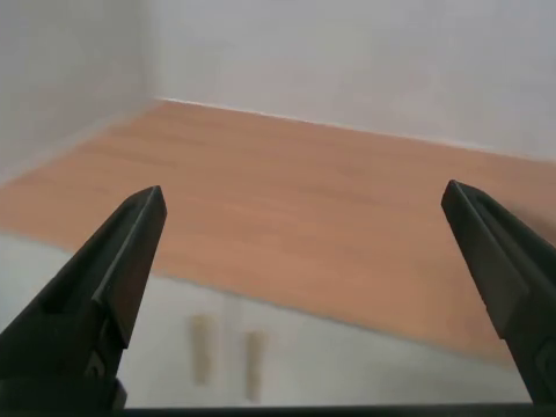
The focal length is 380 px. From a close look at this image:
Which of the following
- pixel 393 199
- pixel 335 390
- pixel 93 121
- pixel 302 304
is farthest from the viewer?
pixel 93 121

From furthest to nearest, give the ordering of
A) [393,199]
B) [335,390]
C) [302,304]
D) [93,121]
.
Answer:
[93,121] → [393,199] → [335,390] → [302,304]

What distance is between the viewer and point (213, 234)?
1.758 feet

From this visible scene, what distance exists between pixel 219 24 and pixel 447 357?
2.721 ft

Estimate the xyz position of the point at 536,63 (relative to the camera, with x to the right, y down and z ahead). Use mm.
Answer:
(539, -303, 774)

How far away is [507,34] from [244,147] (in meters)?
0.586

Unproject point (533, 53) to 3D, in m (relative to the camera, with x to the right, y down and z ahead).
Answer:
(0.528, -0.320, 0.768)

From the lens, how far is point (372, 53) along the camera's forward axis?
84.1 cm

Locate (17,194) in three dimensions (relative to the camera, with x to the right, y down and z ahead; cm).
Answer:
(-40.7, -2.3, 58.2)

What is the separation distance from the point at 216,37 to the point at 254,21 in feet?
0.342

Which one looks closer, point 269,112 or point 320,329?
point 320,329

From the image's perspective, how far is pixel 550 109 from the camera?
811 millimetres

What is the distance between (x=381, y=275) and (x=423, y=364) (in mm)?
117

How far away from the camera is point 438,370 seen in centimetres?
45.0

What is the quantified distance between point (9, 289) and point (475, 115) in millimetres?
981

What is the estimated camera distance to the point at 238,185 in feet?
2.141

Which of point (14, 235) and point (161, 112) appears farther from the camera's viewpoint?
point (161, 112)

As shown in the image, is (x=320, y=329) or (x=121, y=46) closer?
(x=320, y=329)

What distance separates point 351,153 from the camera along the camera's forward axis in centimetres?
80.7

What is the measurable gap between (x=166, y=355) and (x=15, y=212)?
1.017 ft

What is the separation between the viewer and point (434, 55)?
811 mm

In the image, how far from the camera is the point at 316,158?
0.772 meters

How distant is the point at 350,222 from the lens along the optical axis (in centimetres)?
58.3
